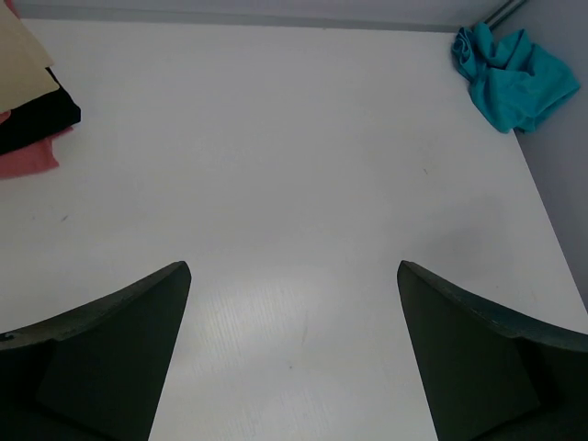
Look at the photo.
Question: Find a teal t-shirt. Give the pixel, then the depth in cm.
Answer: <510, 77>, 71.3 centimeters

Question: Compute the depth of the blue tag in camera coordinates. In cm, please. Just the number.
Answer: not in frame

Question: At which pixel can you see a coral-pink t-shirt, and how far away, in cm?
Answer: <28, 161>, 37.7 centimeters

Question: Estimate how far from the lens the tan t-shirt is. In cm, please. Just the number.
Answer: 31.6

